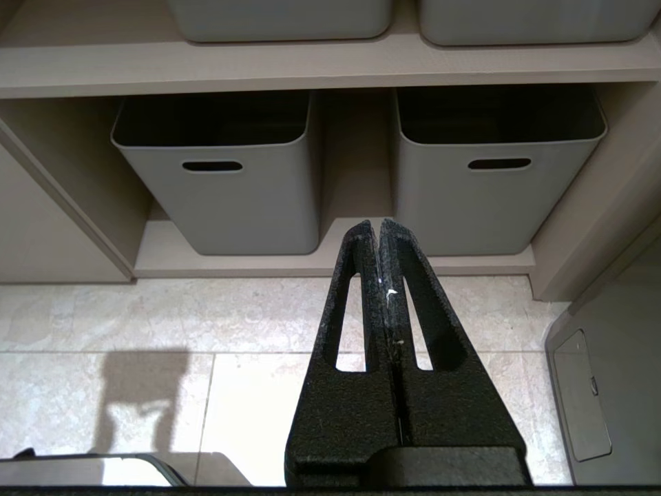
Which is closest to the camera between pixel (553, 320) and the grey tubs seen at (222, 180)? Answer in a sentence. The nearer to the camera, of pixel (553, 320) and the grey tubs seen at (222, 180), is the grey tubs seen at (222, 180).
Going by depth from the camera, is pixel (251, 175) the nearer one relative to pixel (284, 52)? no
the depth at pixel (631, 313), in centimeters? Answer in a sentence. Pixel (631, 313) sits 49.5 centimeters from the camera.
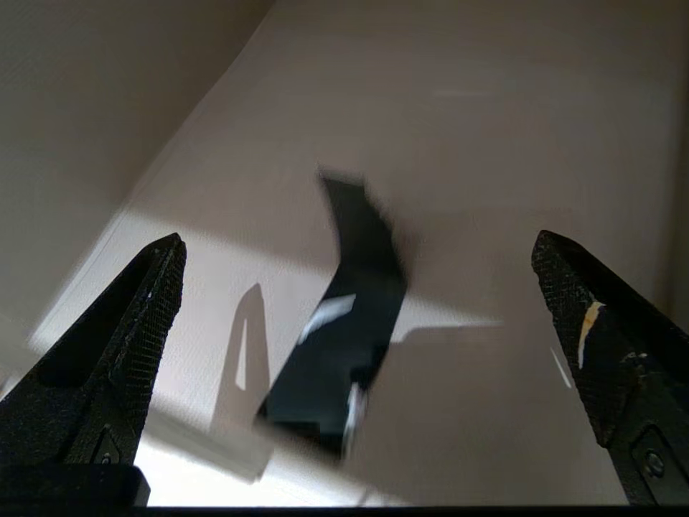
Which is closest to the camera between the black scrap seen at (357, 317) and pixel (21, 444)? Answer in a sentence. The nearer to the camera, of the black scrap seen at (357, 317) and pixel (21, 444), is pixel (21, 444).
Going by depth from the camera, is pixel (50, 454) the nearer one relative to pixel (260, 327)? yes
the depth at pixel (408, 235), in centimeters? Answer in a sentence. Pixel (408, 235) sits 17.4 centimeters from the camera.
